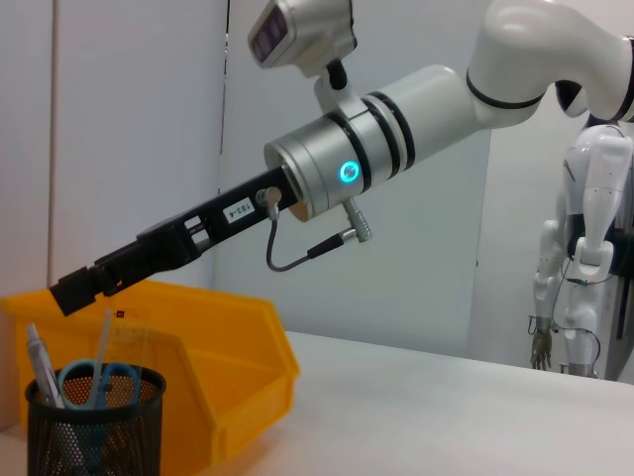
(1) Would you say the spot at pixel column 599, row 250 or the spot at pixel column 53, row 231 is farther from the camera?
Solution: spot at pixel column 599, row 250
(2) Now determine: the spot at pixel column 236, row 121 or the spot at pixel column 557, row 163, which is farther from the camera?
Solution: spot at pixel column 557, row 163
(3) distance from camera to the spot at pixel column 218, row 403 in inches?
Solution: 22
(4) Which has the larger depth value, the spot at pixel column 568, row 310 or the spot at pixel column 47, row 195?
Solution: spot at pixel column 568, row 310
